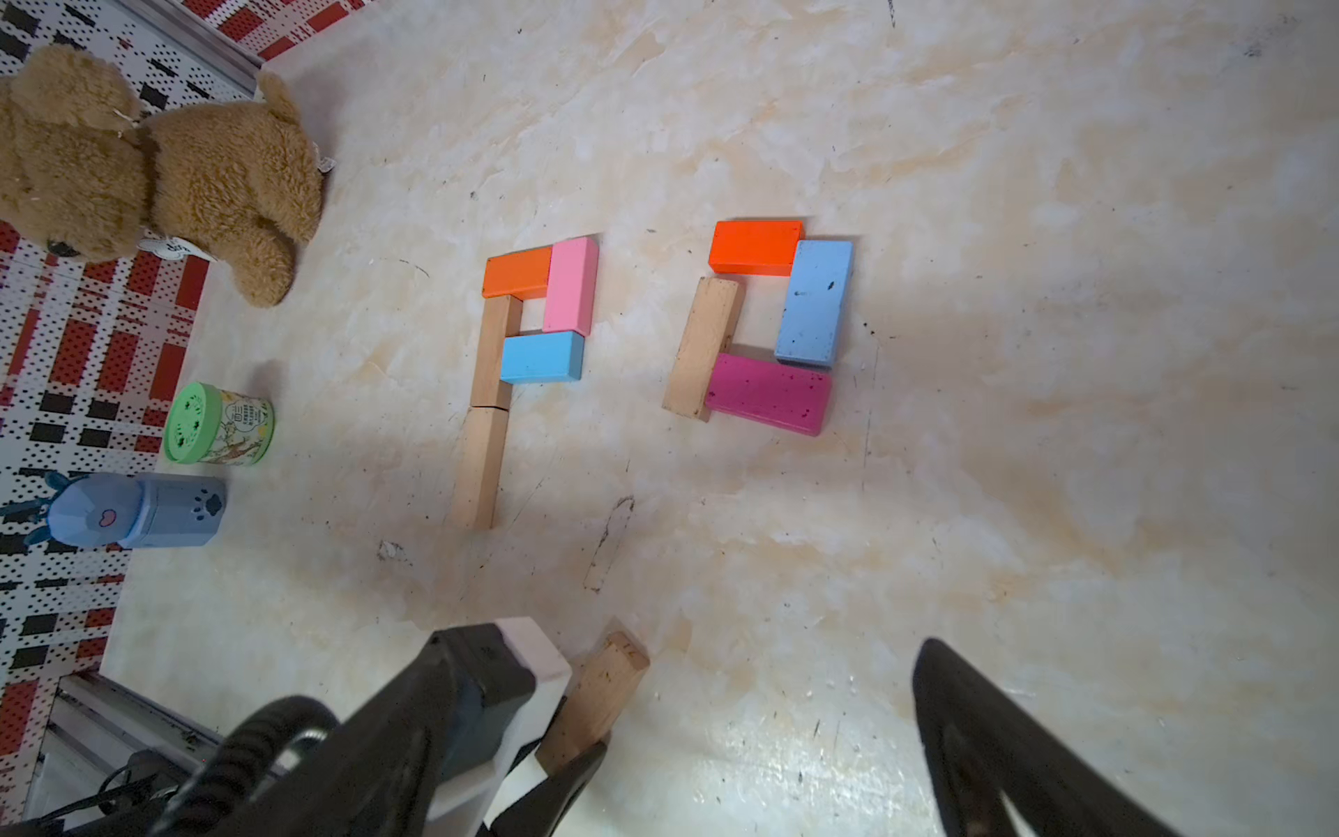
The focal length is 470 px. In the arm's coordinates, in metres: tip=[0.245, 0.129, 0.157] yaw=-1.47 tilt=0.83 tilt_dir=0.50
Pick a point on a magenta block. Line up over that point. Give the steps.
Magenta block: at (760, 390)
Where the gripper would land: (796, 609)
Error right in the image ~ -0.009 m
Error up in the image ~ 0.100 m
Image right, in the arm's axes = (cos(yaw), sin(yaw)) = (cos(-1.47), sin(-1.47)) = (0.101, -0.995)
Image up, in the arm's axes = (-sin(yaw), cos(yaw)) = (0.995, 0.101)
Move = error right * image right + error up * image up = -0.009 * (0.101, -0.995) + 0.100 * (0.995, 0.101) = (0.099, 0.019) m
Target = tip + move = (0.245, 0.129) + (0.099, 0.019) = (0.344, 0.148) m
Distance to move = sqrt(0.099**2 + 0.019**2) = 0.101 m
Lined up before moving (within 0.02 m)? 0.101 >= 0.02, so no
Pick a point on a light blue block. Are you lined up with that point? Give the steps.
Light blue block: at (541, 358)
Where the gripper would land: (796, 609)
Error right in the image ~ -0.152 m
Error up in the image ~ 0.138 m
Image right, in the arm's axes = (cos(yaw), sin(yaw)) = (cos(-1.47), sin(-1.47)) = (0.101, -0.995)
Image up, in the arm's axes = (-sin(yaw), cos(yaw)) = (0.995, 0.101)
Move = error right * image right + error up * image up = -0.152 * (0.101, -0.995) + 0.138 * (0.995, 0.101) = (0.122, 0.165) m
Target = tip + move = (0.245, 0.129) + (0.122, 0.165) = (0.367, 0.294) m
Distance to move = sqrt(0.122**2 + 0.165**2) = 0.205 m
Lined up (within 0.02 m)? 0.205 >= 0.02, so no
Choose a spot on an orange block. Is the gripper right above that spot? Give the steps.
Orange block: at (750, 245)
Where the gripper would land: (796, 609)
Error right in the image ~ -0.010 m
Error up in the image ~ 0.180 m
Image right, in the arm's axes = (cos(yaw), sin(yaw)) = (cos(-1.47), sin(-1.47)) = (0.101, -0.995)
Image up, in the arm's axes = (-sin(yaw), cos(yaw)) = (0.995, 0.101)
Move = error right * image right + error up * image up = -0.010 * (0.101, -0.995) + 0.180 * (0.995, 0.101) = (0.178, 0.028) m
Target = tip + move = (0.245, 0.129) + (0.178, 0.028) = (0.423, 0.157) m
Distance to move = sqrt(0.178**2 + 0.028**2) = 0.180 m
Lined up (within 0.02 m)? 0.180 >= 0.02, so no
